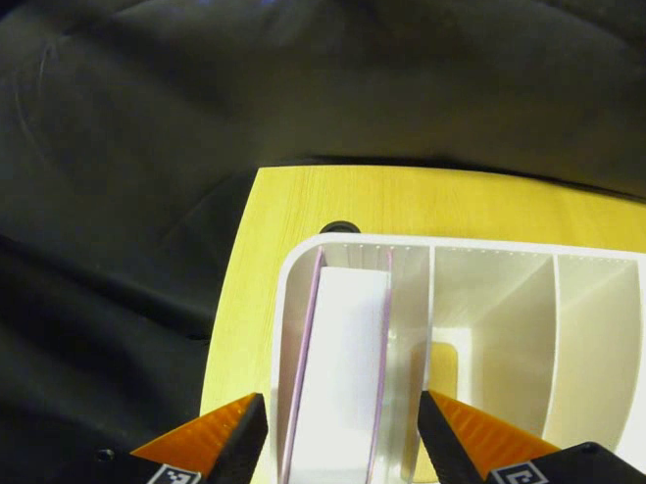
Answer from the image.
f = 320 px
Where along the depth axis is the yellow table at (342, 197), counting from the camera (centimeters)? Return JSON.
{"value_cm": 36.1}

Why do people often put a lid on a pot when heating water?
A lid keeps heat in, so the water boils sooner.

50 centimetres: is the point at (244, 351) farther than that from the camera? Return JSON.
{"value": false}

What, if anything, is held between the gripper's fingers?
Nothing clearly held; the fingers look open.

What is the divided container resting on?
A yellowish, wood-look surface.

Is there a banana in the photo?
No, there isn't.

